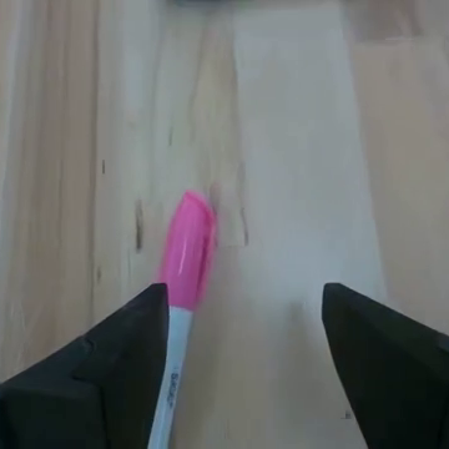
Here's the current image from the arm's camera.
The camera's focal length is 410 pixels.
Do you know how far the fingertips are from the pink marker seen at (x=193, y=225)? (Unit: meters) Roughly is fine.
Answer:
0.03 meters
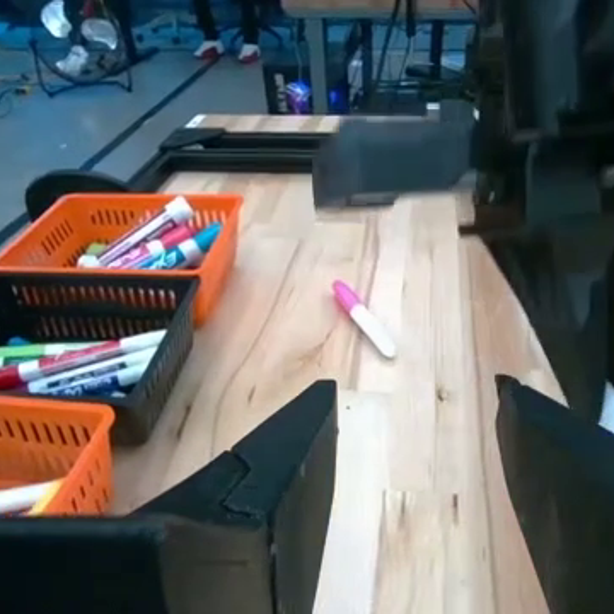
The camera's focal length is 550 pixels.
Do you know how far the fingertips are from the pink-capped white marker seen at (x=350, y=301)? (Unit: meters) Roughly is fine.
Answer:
0.30 meters
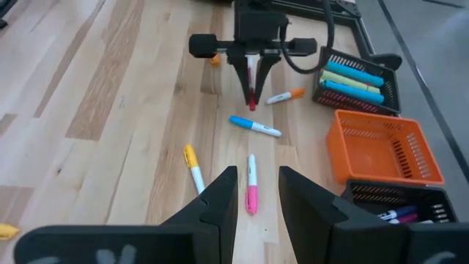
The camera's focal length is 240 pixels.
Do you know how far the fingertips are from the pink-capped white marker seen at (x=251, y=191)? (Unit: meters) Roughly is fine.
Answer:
0.23 meters
